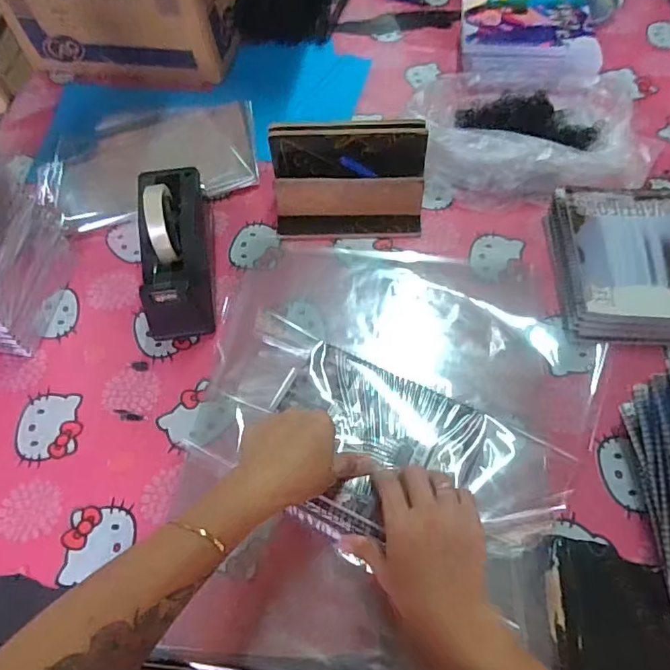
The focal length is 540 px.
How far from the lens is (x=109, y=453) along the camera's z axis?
23.09 inches

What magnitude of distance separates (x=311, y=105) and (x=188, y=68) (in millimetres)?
217

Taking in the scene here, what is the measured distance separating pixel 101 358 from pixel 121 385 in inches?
2.03

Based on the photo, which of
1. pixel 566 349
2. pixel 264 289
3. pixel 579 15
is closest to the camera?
pixel 566 349

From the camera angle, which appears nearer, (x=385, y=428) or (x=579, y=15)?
(x=385, y=428)

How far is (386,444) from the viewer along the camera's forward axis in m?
0.525

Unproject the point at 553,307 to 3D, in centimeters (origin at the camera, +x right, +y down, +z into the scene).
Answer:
(26.9, -3.4, 66.1)

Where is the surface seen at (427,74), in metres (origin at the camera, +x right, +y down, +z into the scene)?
(0.157, -0.444, 0.912)

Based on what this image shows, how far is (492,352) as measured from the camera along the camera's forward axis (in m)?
0.630

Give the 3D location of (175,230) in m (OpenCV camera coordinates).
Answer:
(-0.190, -0.125, 0.638)

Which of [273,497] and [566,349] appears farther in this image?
[566,349]

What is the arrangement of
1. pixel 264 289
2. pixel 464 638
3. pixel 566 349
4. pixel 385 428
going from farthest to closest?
pixel 264 289 → pixel 566 349 → pixel 385 428 → pixel 464 638

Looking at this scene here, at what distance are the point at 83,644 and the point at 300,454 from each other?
0.185 metres

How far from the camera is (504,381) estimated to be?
0.615 metres

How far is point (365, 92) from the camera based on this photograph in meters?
0.888

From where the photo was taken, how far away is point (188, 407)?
0.612 meters

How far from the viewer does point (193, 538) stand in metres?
0.369

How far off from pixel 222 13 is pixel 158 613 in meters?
0.915

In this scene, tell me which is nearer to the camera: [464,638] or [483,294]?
[464,638]

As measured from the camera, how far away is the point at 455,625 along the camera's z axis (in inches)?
15.44

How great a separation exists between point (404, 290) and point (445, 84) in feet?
1.107

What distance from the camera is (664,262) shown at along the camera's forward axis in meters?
0.633

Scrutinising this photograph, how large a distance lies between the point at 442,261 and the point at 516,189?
16.2 centimetres
